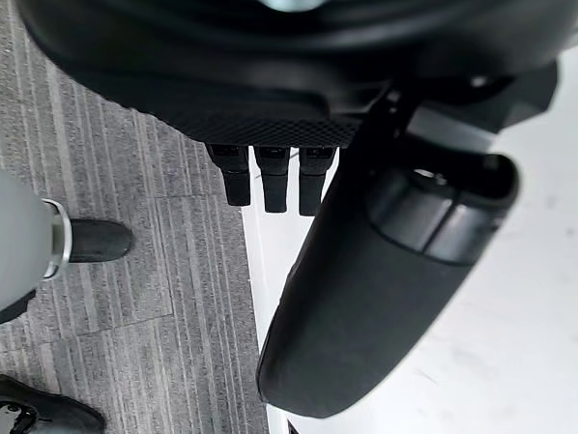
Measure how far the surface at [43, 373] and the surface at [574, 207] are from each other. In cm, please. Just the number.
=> 67.3
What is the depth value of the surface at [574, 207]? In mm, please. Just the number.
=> 120
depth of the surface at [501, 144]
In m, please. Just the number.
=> 0.145
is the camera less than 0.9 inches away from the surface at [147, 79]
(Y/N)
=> N
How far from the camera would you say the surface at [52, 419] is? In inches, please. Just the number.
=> 17.2
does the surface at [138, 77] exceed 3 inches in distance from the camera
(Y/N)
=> N
